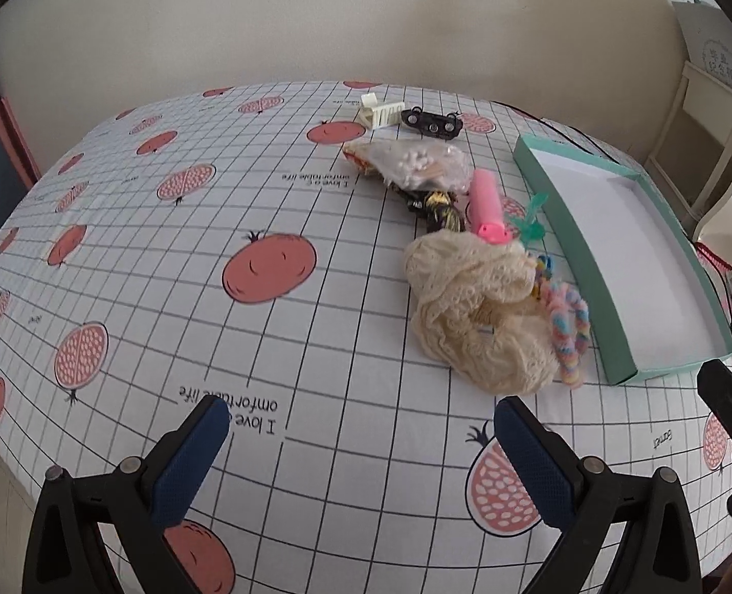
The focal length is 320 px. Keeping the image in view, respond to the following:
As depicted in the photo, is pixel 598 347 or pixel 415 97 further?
pixel 415 97

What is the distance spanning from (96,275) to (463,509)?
0.349 metres

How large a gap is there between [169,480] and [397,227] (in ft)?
0.747

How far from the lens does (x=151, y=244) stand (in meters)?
0.238

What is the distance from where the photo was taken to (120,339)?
18.3 centimetres

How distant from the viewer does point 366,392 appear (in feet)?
0.564

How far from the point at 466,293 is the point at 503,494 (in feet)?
0.375

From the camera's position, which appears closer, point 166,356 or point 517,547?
point 517,547

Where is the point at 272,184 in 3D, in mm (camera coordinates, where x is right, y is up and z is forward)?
(-89, 109, 280)

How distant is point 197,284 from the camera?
0.698 feet

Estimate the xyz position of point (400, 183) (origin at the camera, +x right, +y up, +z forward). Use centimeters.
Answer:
(2.4, 7.9, 20.9)

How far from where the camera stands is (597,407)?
0.533ft

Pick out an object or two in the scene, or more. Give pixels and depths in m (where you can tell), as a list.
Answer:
- green clip (530, 218): 0.238 m
- pastel braided band (571, 329)
- black clip (430, 122): 0.322 m
- white clip (381, 110): 0.328 m
- pink tube (487, 205): 0.230 m
- teal box (573, 243): 0.225 m

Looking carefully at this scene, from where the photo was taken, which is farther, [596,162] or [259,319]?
[596,162]

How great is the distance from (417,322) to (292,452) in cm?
9.9

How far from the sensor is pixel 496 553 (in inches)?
4.58

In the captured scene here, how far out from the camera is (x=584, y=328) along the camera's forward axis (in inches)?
6.61

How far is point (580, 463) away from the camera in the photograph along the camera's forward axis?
0.203ft
